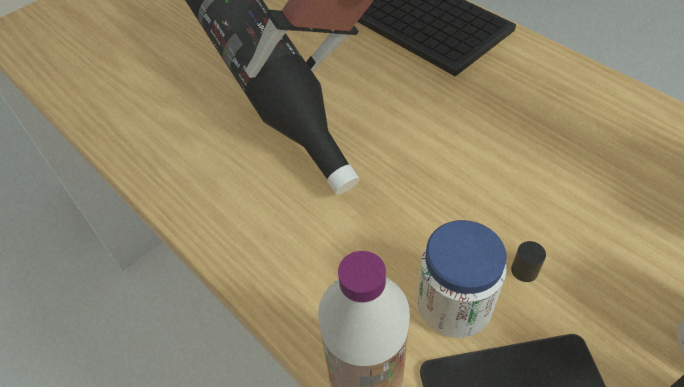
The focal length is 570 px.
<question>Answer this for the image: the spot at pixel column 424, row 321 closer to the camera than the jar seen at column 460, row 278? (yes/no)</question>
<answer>No.</answer>
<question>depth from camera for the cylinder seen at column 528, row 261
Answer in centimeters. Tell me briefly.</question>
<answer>The cylinder seen at column 528, row 261 sits about 52.3 cm away.</answer>
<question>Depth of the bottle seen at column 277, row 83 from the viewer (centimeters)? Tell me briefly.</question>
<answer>About 59.5 cm from the camera.</answer>
